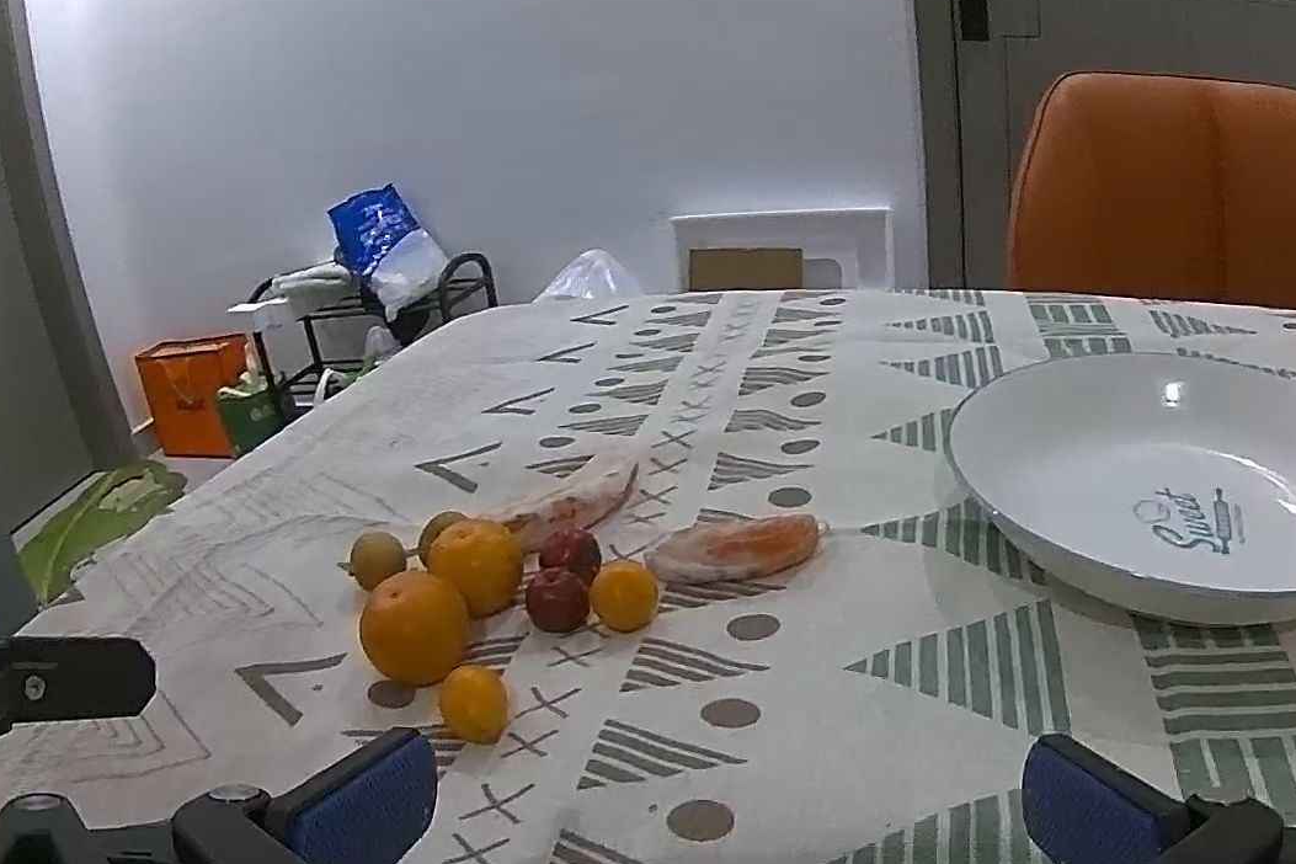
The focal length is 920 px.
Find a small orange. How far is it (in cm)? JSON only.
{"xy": [414, 625], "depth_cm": 30.4}
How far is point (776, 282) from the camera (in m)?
1.841
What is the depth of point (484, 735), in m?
0.285
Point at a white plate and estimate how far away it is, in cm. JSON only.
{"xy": [1173, 486], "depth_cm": 37.2}
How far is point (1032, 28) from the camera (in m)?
1.492
